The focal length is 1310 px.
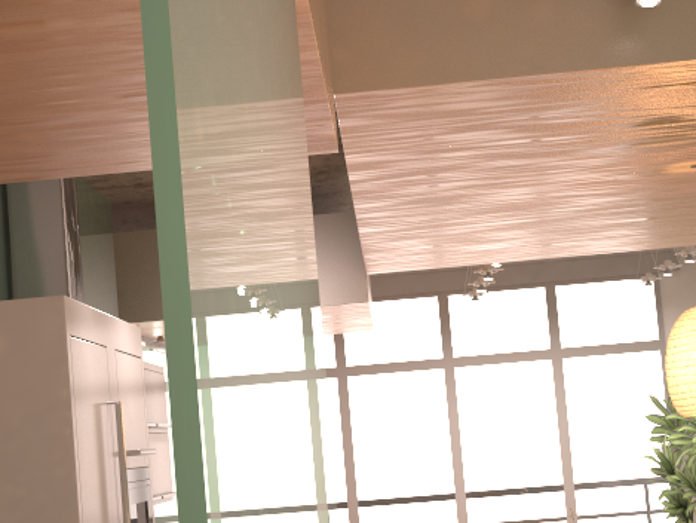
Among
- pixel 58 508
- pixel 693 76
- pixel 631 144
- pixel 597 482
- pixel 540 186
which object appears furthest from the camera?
pixel 597 482

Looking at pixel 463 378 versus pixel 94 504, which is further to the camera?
pixel 463 378

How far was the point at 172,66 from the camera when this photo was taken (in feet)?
2.19

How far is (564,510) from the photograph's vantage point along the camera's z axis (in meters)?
12.2

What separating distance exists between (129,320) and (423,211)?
109 inches

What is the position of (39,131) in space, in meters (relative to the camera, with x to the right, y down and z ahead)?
(-0.78, -0.33, 3.34)

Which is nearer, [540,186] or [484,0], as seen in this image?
[484,0]

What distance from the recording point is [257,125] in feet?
3.74

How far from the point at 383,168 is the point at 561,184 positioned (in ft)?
3.35

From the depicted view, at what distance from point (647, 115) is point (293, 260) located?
3299 millimetres

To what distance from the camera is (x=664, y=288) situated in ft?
40.8

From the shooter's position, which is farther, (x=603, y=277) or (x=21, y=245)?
(x=603, y=277)

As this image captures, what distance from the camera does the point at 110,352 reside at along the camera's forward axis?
4477 millimetres

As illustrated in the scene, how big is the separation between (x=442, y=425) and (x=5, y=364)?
8769 millimetres

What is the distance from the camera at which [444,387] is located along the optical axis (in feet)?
40.7

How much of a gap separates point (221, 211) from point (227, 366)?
0.10 metres

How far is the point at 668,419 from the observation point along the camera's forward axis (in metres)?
11.7

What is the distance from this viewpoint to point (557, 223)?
6.74 meters

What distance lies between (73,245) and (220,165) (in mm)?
5168

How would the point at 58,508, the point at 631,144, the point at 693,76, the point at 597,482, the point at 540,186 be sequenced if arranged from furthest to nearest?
the point at 597,482 → the point at 540,186 → the point at 631,144 → the point at 693,76 → the point at 58,508

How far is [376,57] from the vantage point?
391 cm

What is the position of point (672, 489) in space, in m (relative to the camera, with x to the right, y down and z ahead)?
(2.84, 1.99, 11.40)

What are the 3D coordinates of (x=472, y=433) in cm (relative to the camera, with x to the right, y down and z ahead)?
(118, 162, 1233)
